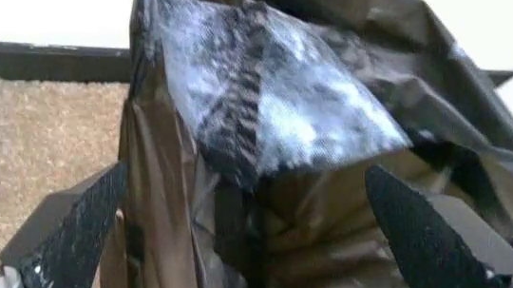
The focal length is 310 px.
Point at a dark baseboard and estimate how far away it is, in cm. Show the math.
Pixel: (22, 59)
Edges: (22, 79), (24, 45)
Size in the image = √((24 − 22)² + (79 − 45)²) = 34 px
Real size ≈ 4.2 cm
Depth = focal length × real size / size in the image = 310 × 4.2 / 34 = 38.3 cm
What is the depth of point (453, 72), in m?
0.160
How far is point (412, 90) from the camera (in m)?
0.159
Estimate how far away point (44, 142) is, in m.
0.402
